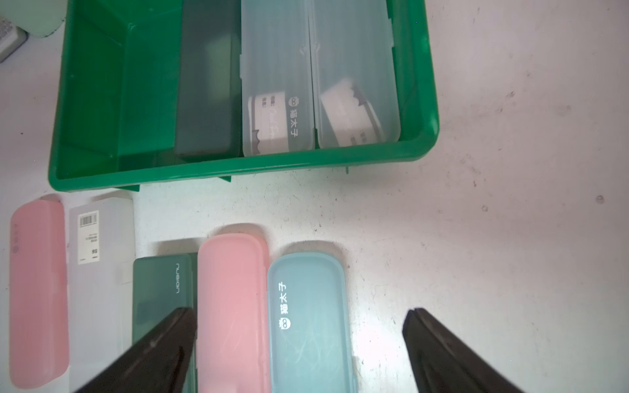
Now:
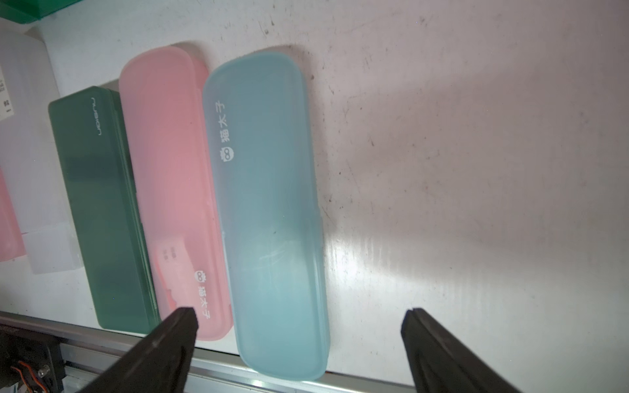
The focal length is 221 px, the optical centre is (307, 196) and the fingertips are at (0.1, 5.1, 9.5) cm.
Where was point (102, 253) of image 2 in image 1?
out of view
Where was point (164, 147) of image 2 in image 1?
[230, 309]
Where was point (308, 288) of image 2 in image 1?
out of view
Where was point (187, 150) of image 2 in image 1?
[250, 315]
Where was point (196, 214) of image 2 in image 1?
[250, 368]
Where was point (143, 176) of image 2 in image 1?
[207, 329]
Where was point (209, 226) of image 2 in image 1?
[261, 380]
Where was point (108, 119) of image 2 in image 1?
[187, 280]
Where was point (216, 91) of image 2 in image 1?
[280, 275]
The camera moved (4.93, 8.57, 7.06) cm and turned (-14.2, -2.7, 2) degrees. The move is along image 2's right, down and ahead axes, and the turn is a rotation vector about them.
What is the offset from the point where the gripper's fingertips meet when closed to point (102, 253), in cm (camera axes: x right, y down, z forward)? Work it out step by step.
In image 1: out of view, so can't triangulate
Estimated depth ≈ 20.1 cm
Right of the camera ≈ -18.7 cm
Down from the camera ≈ 4.9 cm
From the fingertips = (right, down, depth) - fingertips = (-18.7, 4.9, 20.1) - (0.1, 5.1, 9.5) = (-18.8, -0.2, 10.6) cm
Between the fingers? no
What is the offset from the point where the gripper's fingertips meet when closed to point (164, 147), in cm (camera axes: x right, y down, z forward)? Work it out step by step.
In image 1: (230, 309)
Lens distortion: small, but non-square pixels can throw off triangulation
Estimated depth ≈ 17.6 cm
Right of the camera ≈ -11.4 cm
Down from the camera ≈ -3.6 cm
From the fingertips = (right, down, depth) - fingertips = (-11.4, -3.6, 17.6) - (0.1, 5.1, 9.5) = (-11.5, -8.7, 8.1) cm
Between the fingers? no
